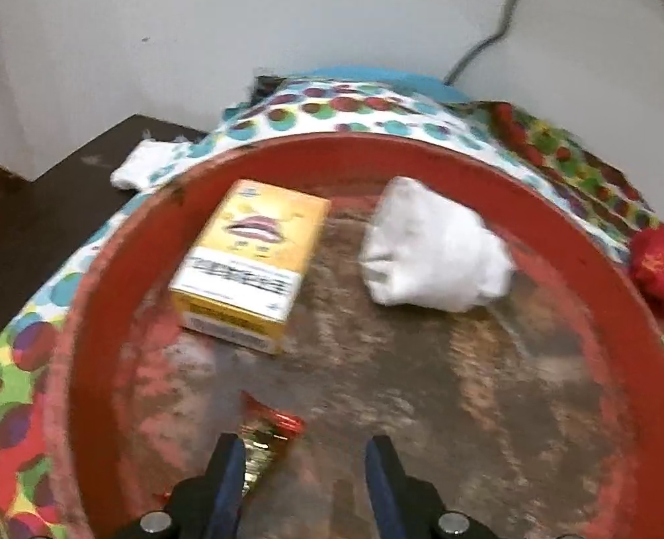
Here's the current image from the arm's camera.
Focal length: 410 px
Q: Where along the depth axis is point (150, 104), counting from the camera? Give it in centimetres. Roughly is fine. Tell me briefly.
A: Around 60 centimeters.
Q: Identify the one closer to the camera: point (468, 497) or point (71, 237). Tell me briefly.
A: Point (468, 497).
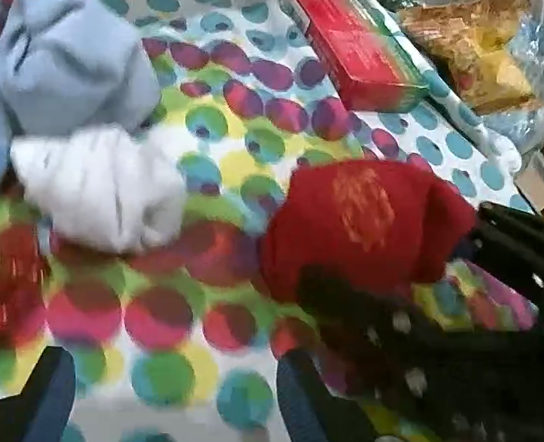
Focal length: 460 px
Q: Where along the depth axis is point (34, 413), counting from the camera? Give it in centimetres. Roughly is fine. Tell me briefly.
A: Around 8 centimeters.
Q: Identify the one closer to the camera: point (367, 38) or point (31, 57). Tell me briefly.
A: Point (31, 57).
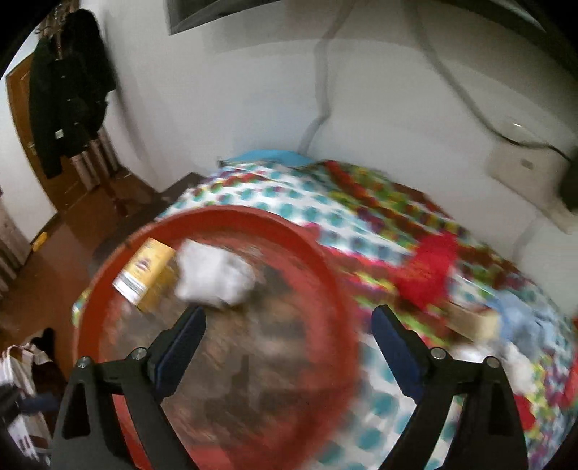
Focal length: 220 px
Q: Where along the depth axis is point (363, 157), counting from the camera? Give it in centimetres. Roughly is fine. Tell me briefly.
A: Around 31 centimeters.
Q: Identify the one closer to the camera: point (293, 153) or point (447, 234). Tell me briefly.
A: Point (447, 234).
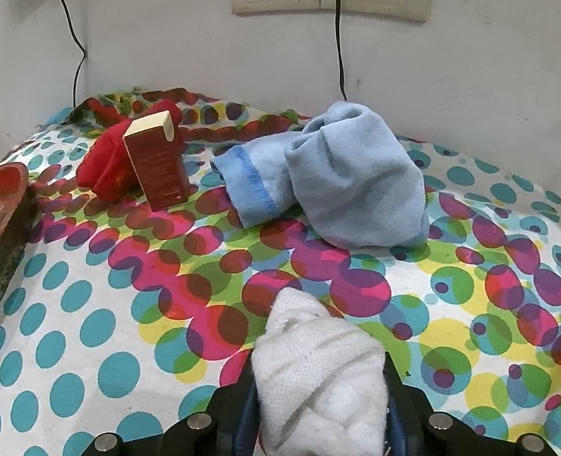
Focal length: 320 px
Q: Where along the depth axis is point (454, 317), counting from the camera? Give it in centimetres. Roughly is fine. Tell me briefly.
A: Around 13 centimeters.
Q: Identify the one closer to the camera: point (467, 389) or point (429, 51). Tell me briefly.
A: Point (467, 389).
